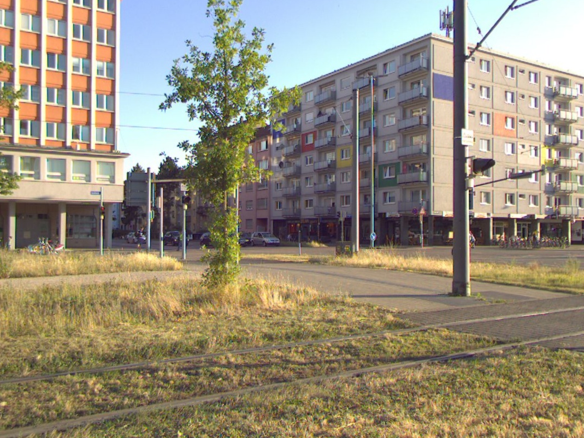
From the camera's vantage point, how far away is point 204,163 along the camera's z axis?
10.0 m

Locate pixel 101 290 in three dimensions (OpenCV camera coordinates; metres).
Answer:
(-4.13, 1.50, 11.35)

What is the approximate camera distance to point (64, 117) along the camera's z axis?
4405 centimetres

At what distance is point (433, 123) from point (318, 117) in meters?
17.4

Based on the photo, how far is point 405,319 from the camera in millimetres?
8807

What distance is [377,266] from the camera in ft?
57.3

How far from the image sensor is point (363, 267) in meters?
17.1

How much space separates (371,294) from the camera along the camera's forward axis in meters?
11.3

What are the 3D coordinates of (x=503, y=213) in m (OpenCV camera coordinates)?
(25.31, -0.64, 67.25)

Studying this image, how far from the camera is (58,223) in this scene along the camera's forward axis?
45651 millimetres

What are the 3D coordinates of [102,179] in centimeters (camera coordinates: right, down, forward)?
(-1648, -329, 4556)

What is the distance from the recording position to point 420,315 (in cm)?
921

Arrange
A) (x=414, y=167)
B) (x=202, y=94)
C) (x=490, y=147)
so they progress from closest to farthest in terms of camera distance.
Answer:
(x=202, y=94), (x=414, y=167), (x=490, y=147)

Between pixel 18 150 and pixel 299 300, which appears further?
pixel 18 150

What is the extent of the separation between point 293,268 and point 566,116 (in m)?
64.2

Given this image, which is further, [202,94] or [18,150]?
[18,150]

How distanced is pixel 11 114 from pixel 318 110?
38.6 m

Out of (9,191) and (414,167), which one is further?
(414,167)

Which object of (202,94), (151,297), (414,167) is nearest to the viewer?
(151,297)

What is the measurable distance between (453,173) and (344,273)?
13.9 feet

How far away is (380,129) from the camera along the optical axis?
61.9 m

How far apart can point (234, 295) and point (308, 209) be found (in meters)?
62.9

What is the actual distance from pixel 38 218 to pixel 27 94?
11.8 meters
